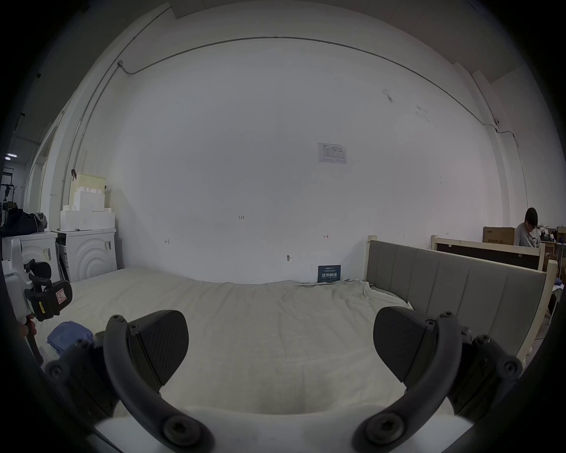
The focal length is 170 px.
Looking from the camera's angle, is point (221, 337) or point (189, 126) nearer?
point (221, 337)

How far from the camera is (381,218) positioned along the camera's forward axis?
121.1cm

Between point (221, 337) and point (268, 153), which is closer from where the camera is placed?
point (221, 337)

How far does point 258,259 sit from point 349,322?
760 millimetres

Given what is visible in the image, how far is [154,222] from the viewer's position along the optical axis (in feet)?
3.766

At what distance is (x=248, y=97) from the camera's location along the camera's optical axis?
114.9cm

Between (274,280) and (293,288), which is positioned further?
(274,280)

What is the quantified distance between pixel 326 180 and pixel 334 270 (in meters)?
0.677

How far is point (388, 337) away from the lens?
65mm

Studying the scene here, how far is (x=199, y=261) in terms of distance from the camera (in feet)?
3.817

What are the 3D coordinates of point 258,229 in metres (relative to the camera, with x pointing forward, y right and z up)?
(1.180, -0.175, -0.014)

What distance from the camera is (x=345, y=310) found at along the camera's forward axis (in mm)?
701

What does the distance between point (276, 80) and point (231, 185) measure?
1092mm

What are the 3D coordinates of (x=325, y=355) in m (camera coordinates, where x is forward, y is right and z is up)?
(0.422, 0.136, -0.410)

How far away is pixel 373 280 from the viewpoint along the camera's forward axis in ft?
3.200

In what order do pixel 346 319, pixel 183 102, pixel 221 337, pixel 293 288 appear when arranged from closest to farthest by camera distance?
1. pixel 221 337
2. pixel 346 319
3. pixel 293 288
4. pixel 183 102

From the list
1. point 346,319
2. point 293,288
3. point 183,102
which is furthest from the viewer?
point 183,102

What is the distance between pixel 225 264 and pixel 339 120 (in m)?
1.484

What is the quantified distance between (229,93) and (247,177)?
0.863 metres

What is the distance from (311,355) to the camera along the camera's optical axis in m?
0.426

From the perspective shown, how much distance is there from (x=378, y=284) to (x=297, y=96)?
5.189 ft

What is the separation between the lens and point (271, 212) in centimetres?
118.2

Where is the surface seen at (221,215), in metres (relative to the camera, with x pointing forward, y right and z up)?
(1.168, -0.453, 0.085)
